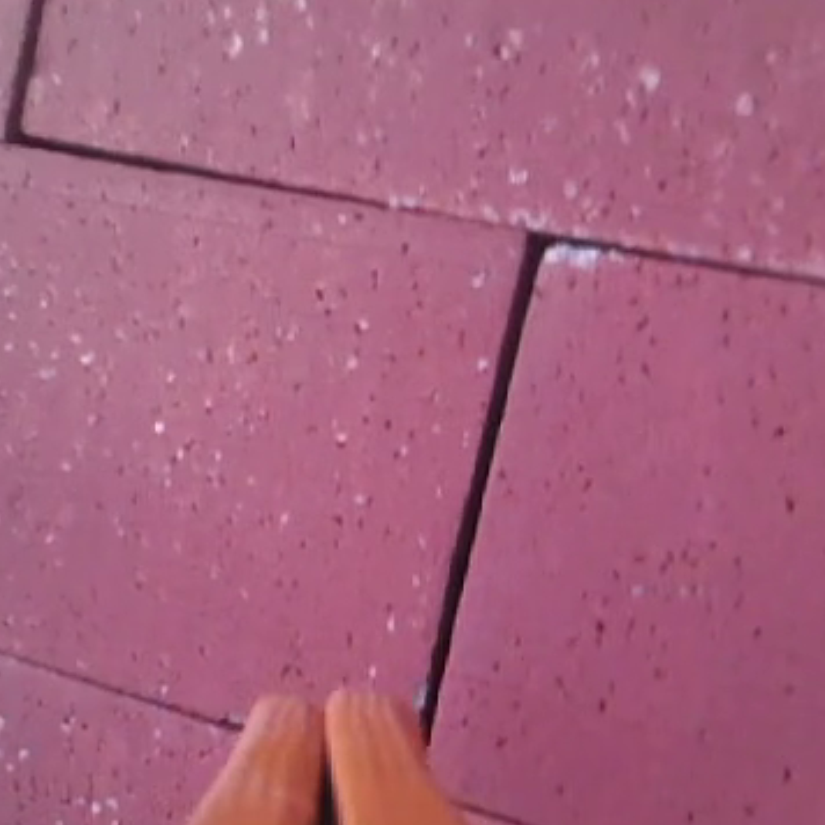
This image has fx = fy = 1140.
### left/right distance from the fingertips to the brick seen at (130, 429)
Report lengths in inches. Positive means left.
1.7

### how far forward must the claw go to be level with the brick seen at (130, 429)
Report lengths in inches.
5.8

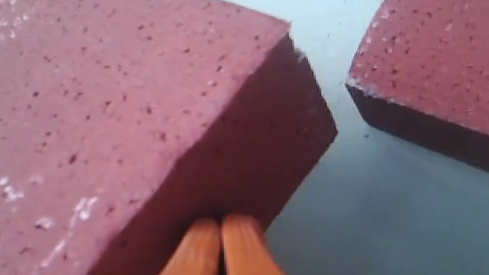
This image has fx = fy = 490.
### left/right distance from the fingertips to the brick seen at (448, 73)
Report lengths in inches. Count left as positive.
-3.2

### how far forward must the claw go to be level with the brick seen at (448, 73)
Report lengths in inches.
2.9

